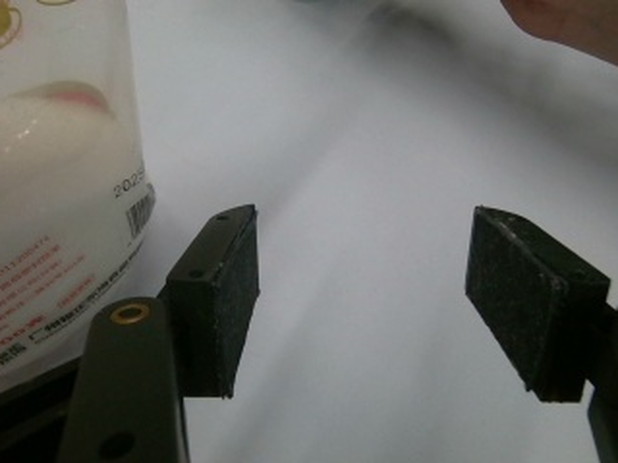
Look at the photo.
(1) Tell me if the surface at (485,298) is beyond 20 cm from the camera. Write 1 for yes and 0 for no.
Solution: 0
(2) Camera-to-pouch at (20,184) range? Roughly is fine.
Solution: Approx. 10 cm.
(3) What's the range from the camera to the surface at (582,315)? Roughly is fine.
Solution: Approx. 7 cm.
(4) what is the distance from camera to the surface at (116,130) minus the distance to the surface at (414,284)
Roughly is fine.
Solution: Approx. -8 cm.
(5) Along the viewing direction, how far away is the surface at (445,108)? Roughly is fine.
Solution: Approx. 27 cm.
